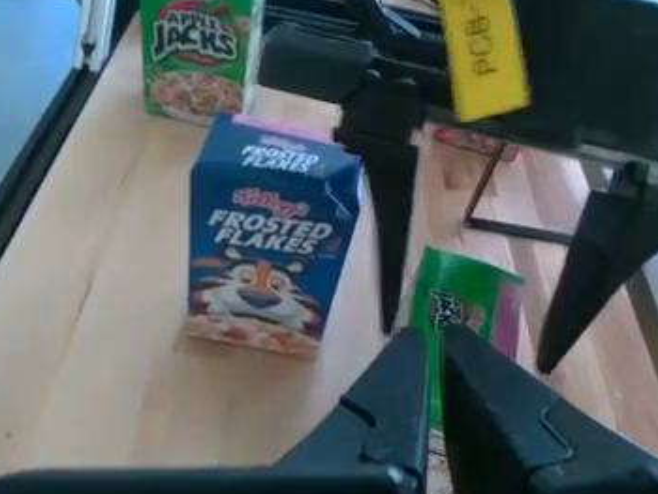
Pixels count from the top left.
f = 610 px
required jaw opening for the blue cereal box near (x=277, y=179) ... 2.8 in.
the blue cereal box near (x=277, y=179) camera distance ... 10.1 in.
